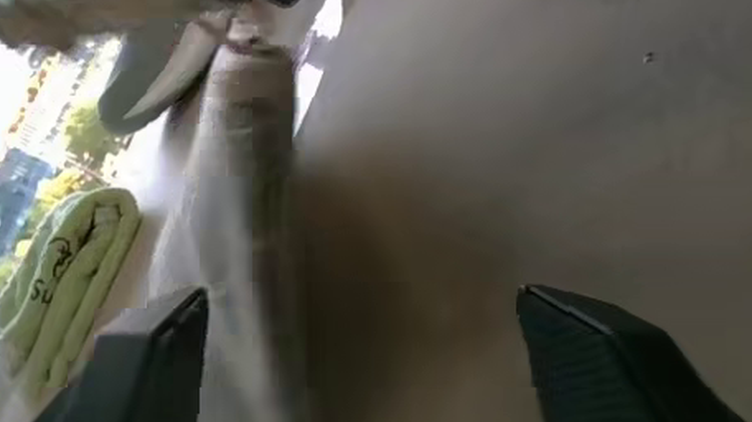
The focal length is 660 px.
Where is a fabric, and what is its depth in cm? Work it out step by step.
Location: (43, 314)
Opposite edges: (11, 381), (104, 188)
Size in the image = √((104 - 11)² + (381 - 188)²) = 214 px
Actual size ≈ 13.3 cm
Depth = focal length × actual size / size in the image = 660 × 13.3 / 214 = 41.0 cm
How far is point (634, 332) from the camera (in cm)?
7.9
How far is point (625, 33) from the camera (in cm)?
13.0
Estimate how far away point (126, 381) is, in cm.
7.1
